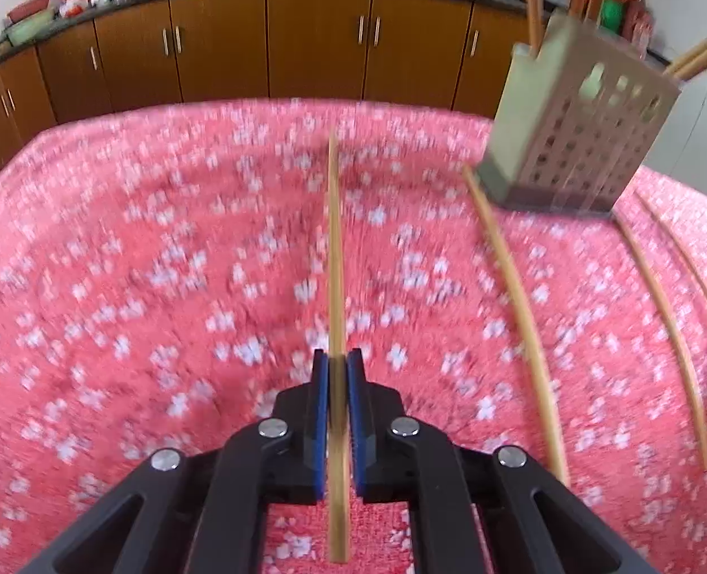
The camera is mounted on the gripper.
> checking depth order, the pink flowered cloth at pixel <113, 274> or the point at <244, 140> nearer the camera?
The pink flowered cloth at pixel <113, 274>, it seems.
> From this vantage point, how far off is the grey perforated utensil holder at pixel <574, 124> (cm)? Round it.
The depth is 17 centimetres.
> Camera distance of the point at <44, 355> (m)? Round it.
It's 0.12 metres away.
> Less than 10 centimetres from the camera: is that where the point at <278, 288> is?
No.
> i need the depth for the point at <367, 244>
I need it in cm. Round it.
19 centimetres from the camera.
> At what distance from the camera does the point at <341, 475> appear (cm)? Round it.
It's 10 centimetres away.
